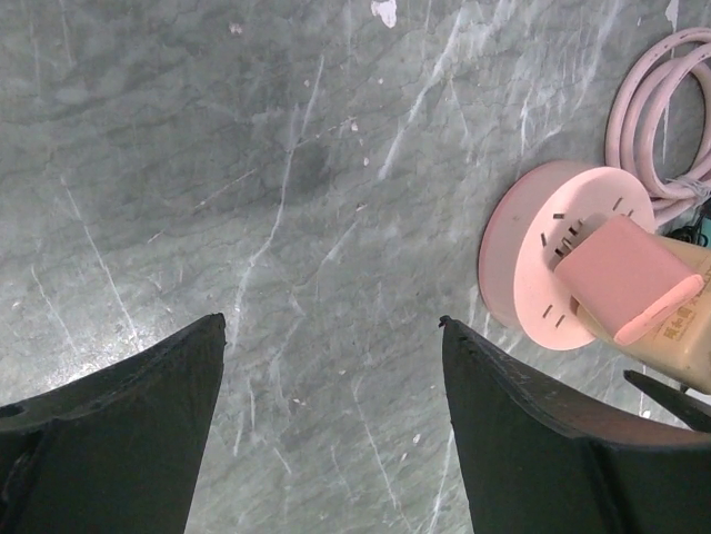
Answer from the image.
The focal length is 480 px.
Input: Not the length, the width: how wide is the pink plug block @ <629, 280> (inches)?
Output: 1.9 inches
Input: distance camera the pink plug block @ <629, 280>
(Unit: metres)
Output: 0.204 metres
